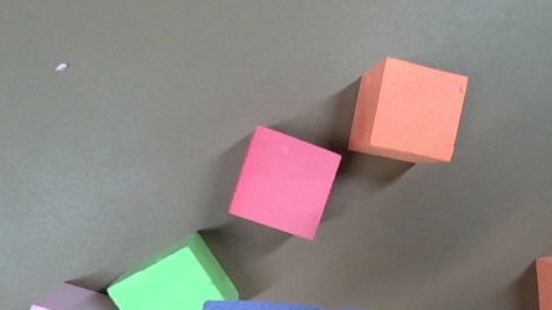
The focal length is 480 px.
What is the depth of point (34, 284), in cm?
35.3
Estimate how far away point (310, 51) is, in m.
0.370
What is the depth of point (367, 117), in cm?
34.1
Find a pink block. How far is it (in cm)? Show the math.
Pixel: (285, 181)
Edge pixels: (270, 226), (299, 141)
Span in the image = sqrt((299 - 270)^2 + (226 - 141)^2) = 90 px
Actual span ≈ 6.0 cm
Distance from the camera = focal length * actual span / span in the image = 480 * 6.0 / 90 = 32.0 cm
